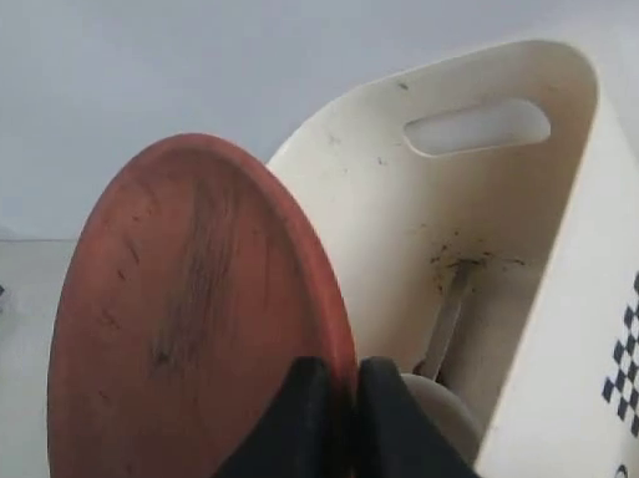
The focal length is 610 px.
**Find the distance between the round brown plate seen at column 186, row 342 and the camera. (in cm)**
about 15.9 cm

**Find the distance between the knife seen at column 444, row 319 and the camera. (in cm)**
about 36.3 cm

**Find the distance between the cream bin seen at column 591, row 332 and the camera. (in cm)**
about 18.0 cm

